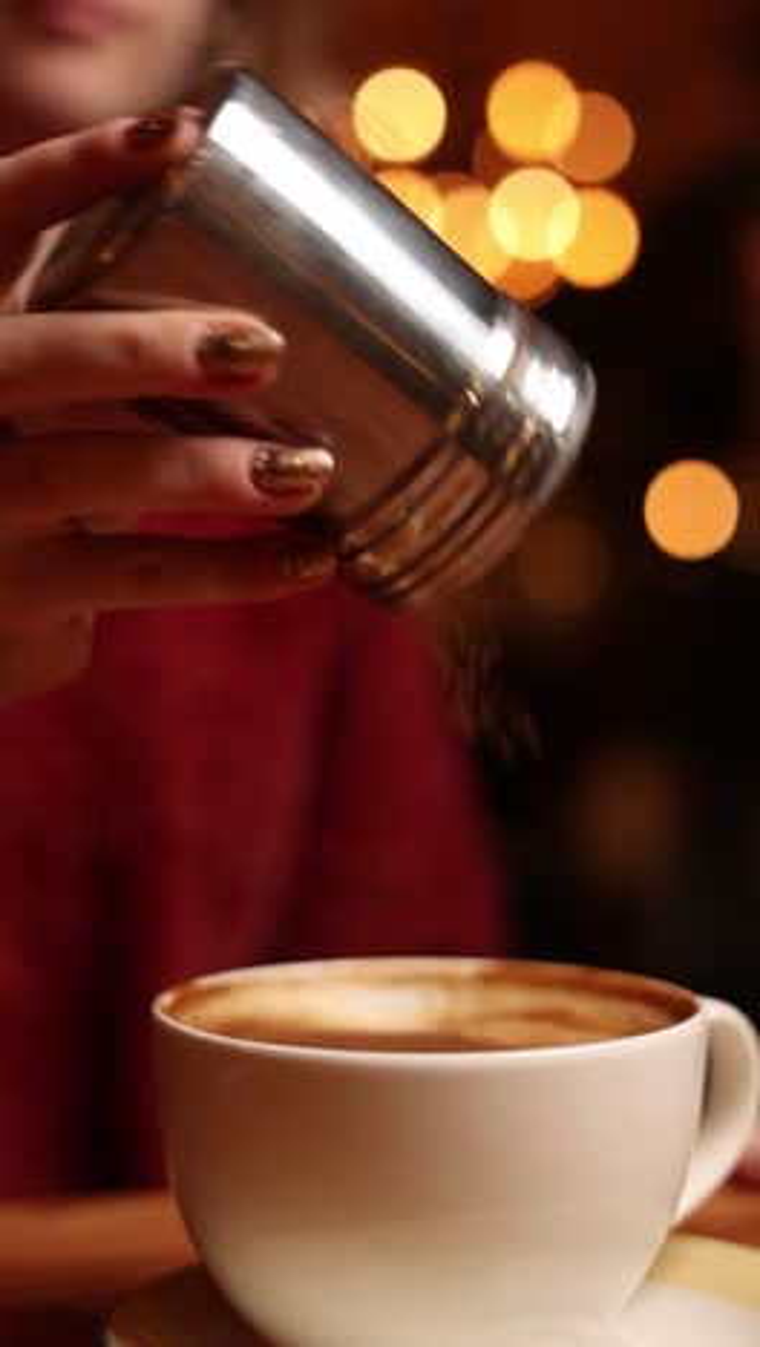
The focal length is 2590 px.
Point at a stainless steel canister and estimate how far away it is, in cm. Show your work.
Location: (355, 341)
Opposite edges: (171, 174), (534, 513)
Span in pixels = √((534 - 171)² + (513 - 174)²) = 497 px
Actual span ≈ 8.8 cm
Distance from the camera = focal length · actual span / span in pixels = 2590 · 8.8 / 497 = 45.9 cm
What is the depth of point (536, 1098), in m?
0.426
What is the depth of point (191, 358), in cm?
44.2
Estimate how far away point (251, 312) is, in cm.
44.9
